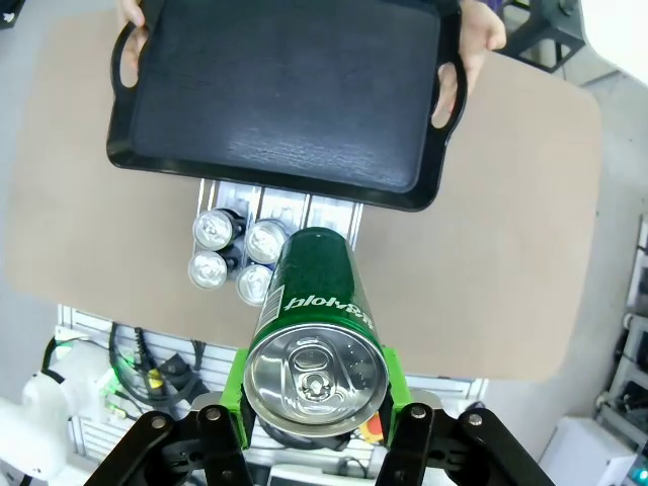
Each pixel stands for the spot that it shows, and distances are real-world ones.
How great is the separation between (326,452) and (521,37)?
1.570 m

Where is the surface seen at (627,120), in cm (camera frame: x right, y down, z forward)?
(166.6, -72.1, 145.2)

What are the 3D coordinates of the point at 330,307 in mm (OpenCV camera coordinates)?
(2, 19, 124)

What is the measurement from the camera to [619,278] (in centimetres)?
154.5

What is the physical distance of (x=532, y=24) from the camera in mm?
1060

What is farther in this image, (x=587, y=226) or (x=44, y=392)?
(x=587, y=226)

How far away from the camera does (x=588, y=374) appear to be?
159.8 cm

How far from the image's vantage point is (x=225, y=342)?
60.3 cm

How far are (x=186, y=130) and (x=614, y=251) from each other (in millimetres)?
2034

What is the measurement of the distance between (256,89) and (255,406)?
1.196 ft

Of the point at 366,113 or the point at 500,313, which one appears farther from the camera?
the point at 500,313

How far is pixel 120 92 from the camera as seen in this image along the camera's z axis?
1.191 feet

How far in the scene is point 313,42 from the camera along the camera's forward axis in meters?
0.378

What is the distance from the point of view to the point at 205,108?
0.389 m

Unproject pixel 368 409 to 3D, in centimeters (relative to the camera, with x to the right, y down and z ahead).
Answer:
(1.4, 5.3, 11.5)

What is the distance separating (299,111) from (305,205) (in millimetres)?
196

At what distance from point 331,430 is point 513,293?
595 mm

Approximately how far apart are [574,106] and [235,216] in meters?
0.660

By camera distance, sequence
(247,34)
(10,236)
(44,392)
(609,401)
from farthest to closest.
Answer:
1. (609,401)
2. (10,236)
3. (44,392)
4. (247,34)

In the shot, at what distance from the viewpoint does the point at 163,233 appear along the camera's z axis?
0.579 metres

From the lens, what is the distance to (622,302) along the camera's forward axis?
5.120 ft

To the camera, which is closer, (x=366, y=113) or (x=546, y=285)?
(x=366, y=113)

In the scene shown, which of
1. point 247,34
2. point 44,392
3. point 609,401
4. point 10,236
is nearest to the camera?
point 247,34
